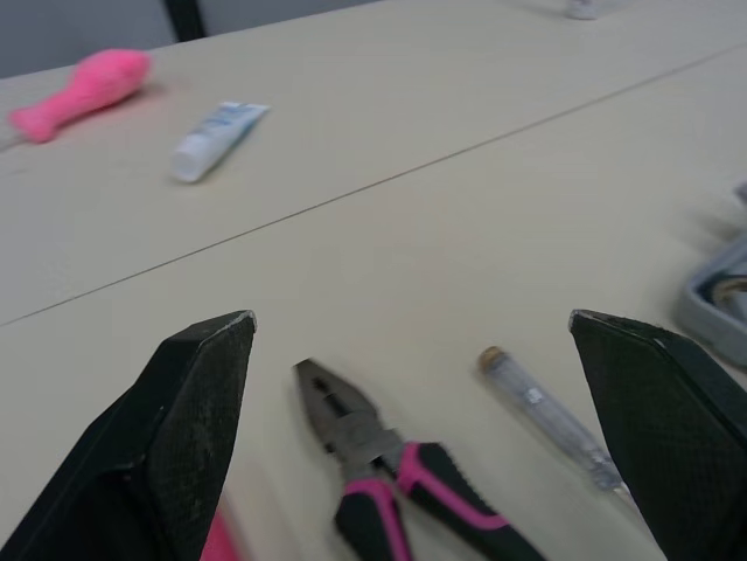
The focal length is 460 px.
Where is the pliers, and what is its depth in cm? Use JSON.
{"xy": [343, 420], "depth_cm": 18.3}
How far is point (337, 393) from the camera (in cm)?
19.2
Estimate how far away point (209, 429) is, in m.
0.074
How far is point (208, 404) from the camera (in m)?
0.073
